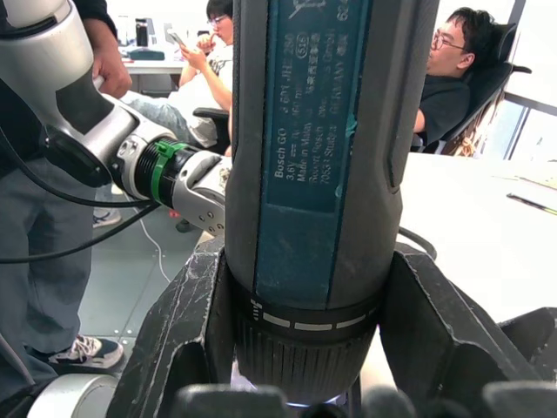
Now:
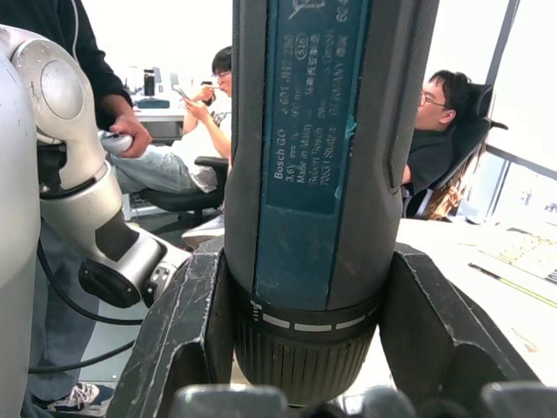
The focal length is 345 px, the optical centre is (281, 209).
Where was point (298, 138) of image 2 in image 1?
moved
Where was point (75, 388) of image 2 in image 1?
[76, 341]
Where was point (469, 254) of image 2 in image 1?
[507, 185]
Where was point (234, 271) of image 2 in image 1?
on the gripper
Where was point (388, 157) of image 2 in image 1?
on the gripper
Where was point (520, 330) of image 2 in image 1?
out of view
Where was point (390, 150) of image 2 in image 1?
on the gripper
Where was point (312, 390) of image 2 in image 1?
on the gripper
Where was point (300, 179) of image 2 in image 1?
moved
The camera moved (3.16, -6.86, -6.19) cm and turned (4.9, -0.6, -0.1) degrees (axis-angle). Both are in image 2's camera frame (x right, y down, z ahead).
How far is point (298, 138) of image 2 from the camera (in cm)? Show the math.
Same point in image 1: it moved, so can't triangulate
Depth by eye ≈ 6.0 cm
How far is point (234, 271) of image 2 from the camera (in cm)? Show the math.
Same point in image 1: it moves with the camera, so can't triangulate
Depth by eye ≈ 7.5 cm
